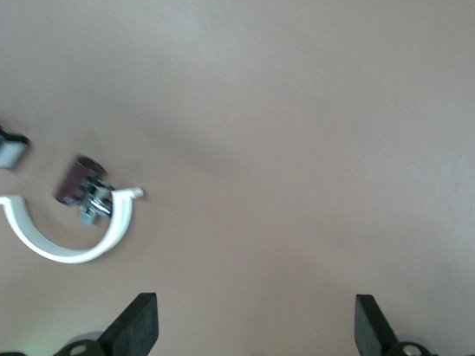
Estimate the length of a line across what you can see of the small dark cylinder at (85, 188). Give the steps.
True size ~ 6.9 cm
Edge pixels: (67, 173), (111, 209)
Size in pixels = sqrt((111 - 67)**2 + (209 - 173)**2) = 57 px
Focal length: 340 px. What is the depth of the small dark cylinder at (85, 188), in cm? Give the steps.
Depth = focal length * true size / size in pixels = 340 * 6.9 / 57 = 41.2 cm
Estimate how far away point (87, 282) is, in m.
0.464
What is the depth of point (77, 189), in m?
0.417
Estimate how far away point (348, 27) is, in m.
0.382
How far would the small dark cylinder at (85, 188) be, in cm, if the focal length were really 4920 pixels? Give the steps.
Depth = focal length * true size / size in pixels = 4920 * 6.9 / 57 = 595.6 cm
